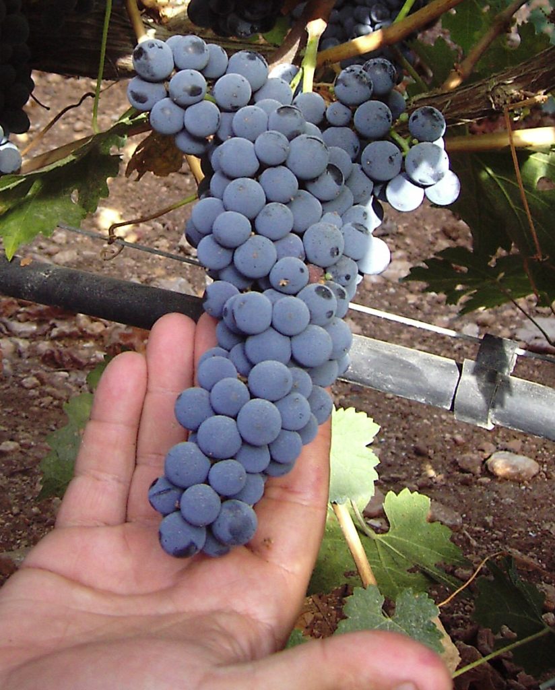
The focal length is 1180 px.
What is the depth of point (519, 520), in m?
0.70
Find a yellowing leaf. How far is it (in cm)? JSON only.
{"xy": [351, 457], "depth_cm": 58.0}
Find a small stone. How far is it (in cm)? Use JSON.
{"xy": [512, 466], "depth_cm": 74.7}
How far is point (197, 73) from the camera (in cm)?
44.1
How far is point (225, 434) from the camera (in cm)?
40.6
